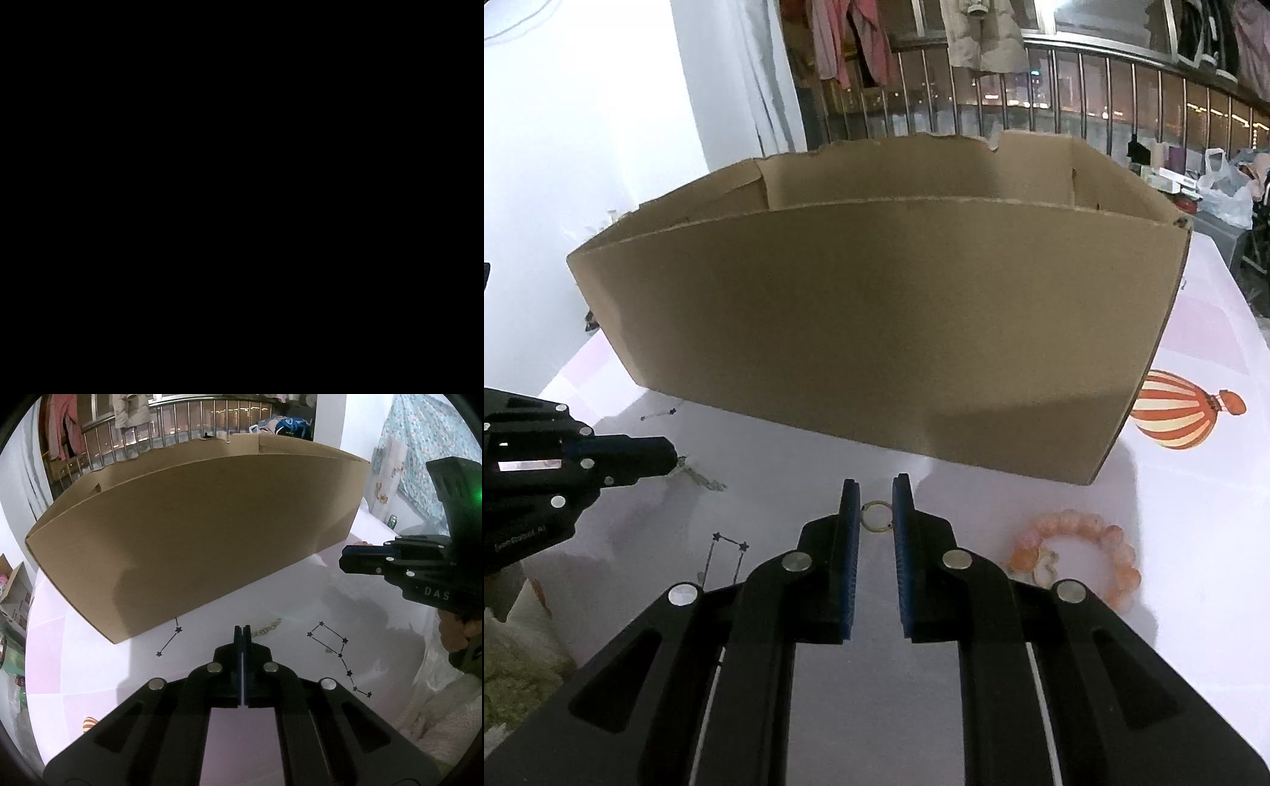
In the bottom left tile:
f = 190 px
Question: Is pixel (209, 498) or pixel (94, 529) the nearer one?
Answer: pixel (94, 529)

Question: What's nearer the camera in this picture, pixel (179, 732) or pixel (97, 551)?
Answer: pixel (179, 732)

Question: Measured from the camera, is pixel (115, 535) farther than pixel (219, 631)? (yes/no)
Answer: no

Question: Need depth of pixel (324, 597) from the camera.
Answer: 6.2 in

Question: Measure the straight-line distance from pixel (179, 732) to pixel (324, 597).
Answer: 6.0 in

